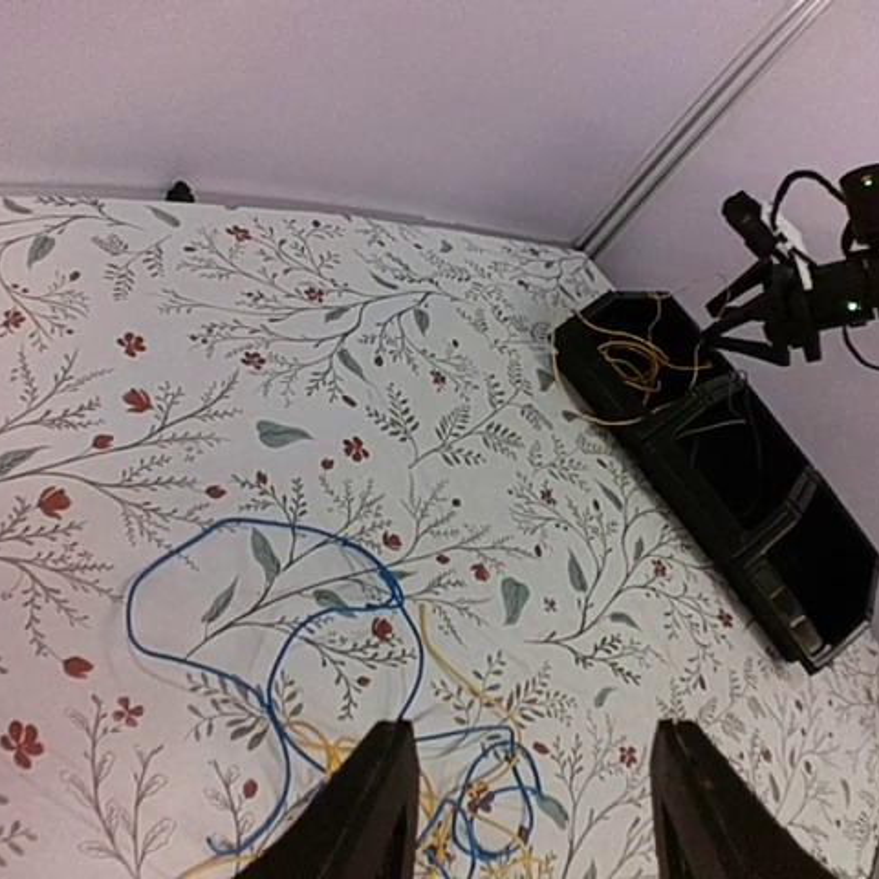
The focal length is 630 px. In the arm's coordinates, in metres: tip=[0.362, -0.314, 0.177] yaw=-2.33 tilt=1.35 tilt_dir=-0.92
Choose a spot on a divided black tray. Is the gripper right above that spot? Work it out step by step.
Divided black tray: at (768, 541)
Going straight down, the gripper lands at: (262, 847)
Offset right in the image ≈ 0.305 m
Offset up in the image ≈ 0.257 m
Image right, in the arm's axes = (cos(yaw), sin(yaw)) = (cos(-2.33), sin(-2.33)) = (-0.688, -0.725)
Image up, in the arm's axes = (-sin(yaw), cos(yaw)) = (0.725, -0.688)
Move = offset right × image right + offset up × image up = 0.305 × (-0.688, -0.725) + 0.257 × (0.725, -0.688) = (-0.024, -0.398) m
Target = tip + move = (0.362, -0.314) + (-0.024, -0.398) = (0.338, -0.712) m
Distance to move = √((-0.024)² + (-0.398)²) = 0.399 m
Lined up (within 0.02 m)? 0.399 ≥ 0.02, so no
